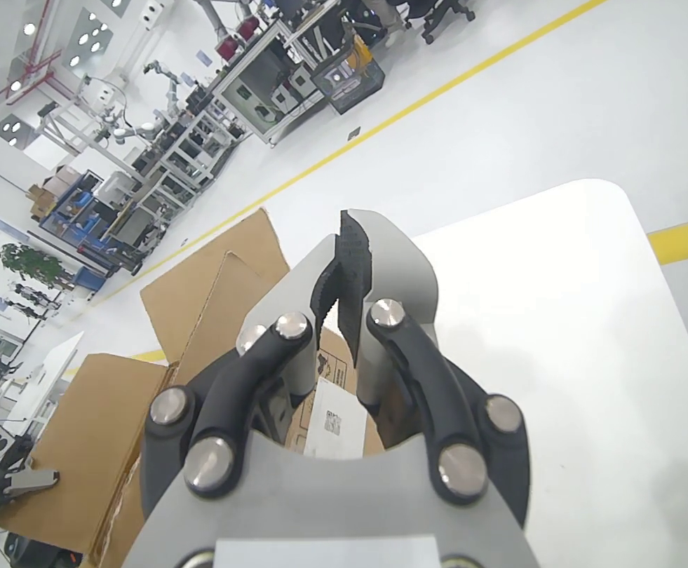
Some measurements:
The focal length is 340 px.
depth of the open brown cardboard box at column 111, row 400 (m): 0.45
depth to pixel column 662, row 437 (m): 0.24
pixel column 170, row 5 vs pixel column 338, row 151 farther: pixel column 170, row 5
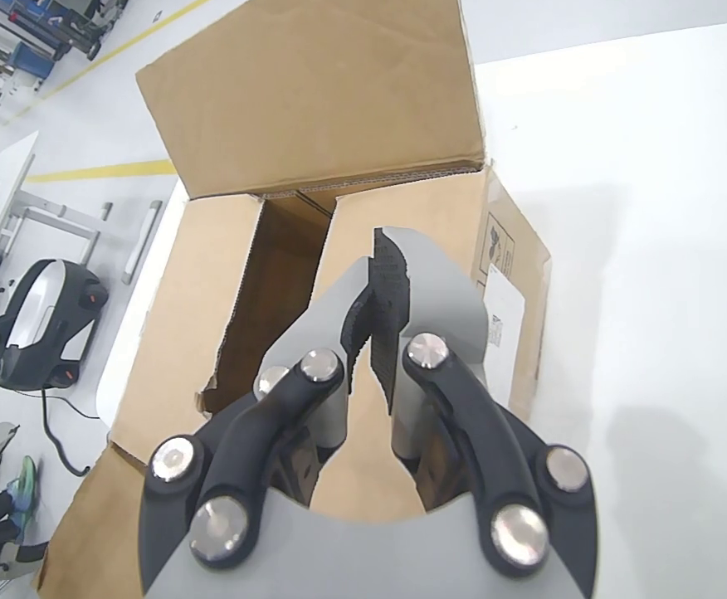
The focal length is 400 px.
depth of pixel column 624, row 365 (m): 0.27
depth to pixel column 16, row 103 (m): 4.32
pixel column 587, row 348 vs the box at column 509, row 237 farther: pixel column 587, row 348
